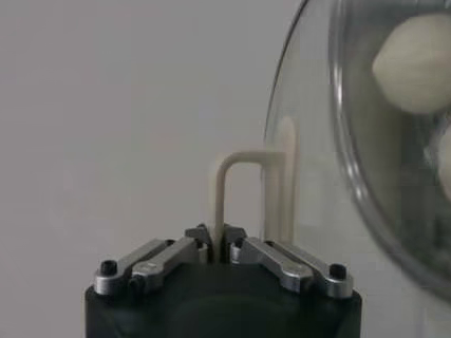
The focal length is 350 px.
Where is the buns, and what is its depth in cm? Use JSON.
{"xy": [425, 60], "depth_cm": 24.5}
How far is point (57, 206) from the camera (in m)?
0.508
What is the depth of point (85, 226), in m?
0.511
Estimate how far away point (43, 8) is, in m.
0.470
